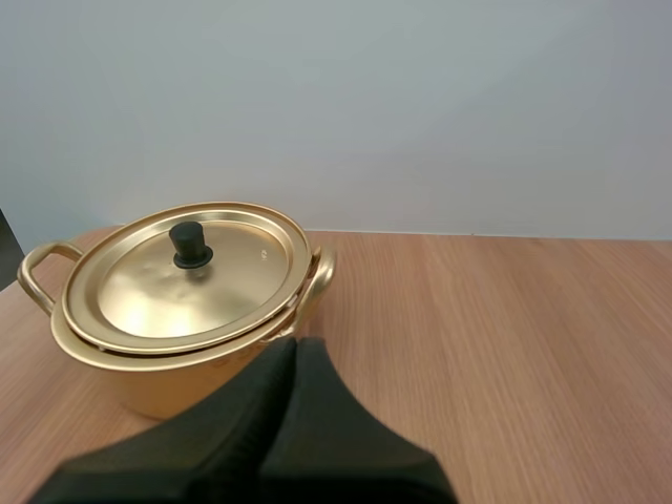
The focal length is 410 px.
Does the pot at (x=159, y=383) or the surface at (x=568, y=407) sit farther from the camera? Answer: The surface at (x=568, y=407).
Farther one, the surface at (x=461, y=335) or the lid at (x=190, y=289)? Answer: The surface at (x=461, y=335).
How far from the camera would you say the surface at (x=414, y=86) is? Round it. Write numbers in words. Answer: Sixteen inches.
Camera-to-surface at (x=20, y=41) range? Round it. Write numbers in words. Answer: Sixteen inches.
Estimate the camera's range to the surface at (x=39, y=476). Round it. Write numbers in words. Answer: Nine inches.
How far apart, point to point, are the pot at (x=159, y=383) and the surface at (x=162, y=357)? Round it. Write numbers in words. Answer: One inch.
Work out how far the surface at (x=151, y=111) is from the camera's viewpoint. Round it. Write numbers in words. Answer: Seventeen inches.
